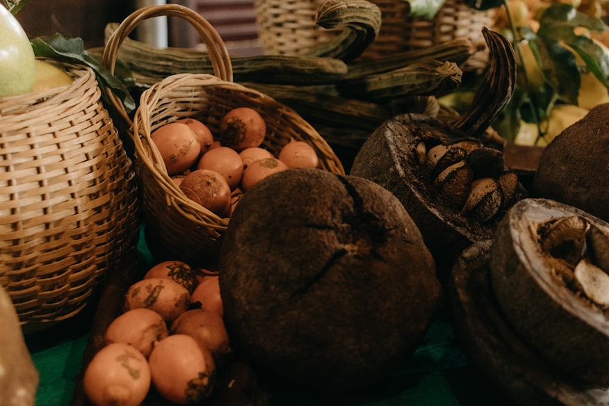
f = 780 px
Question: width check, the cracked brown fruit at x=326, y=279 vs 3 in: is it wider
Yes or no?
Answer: yes

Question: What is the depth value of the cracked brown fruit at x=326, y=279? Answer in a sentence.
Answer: The range from the camera to the cracked brown fruit at x=326, y=279 is 18.3 in.

